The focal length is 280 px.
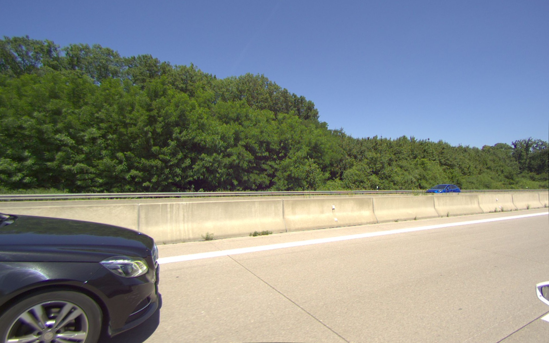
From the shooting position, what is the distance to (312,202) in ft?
26.7

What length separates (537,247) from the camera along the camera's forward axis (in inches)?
245

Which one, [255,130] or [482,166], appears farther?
[482,166]

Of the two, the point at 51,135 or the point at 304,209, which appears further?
the point at 51,135

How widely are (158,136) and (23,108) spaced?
978 centimetres

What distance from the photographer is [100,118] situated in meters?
24.5

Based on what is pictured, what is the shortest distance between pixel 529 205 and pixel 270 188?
81.5ft

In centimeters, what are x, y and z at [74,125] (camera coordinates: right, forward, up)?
(-1670, 2324, 383)

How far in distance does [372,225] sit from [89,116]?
2605cm

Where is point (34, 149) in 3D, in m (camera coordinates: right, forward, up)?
(-19.42, 22.62, 1.84)

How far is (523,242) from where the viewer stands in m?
6.54

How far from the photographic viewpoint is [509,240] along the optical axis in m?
6.72

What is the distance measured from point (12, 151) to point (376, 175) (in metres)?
41.9

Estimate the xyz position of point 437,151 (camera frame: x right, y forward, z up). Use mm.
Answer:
(35635, 62272, 4758)

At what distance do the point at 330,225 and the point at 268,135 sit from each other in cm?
2924

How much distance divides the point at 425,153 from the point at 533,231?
173 ft

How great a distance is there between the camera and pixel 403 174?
4608 cm

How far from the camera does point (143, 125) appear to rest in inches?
983

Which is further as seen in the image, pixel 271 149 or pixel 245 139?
pixel 271 149

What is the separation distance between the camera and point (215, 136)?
2900cm

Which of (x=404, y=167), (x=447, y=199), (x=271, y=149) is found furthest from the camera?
(x=404, y=167)

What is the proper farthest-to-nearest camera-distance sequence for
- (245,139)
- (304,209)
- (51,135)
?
(245,139) → (51,135) → (304,209)

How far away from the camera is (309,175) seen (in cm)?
3743
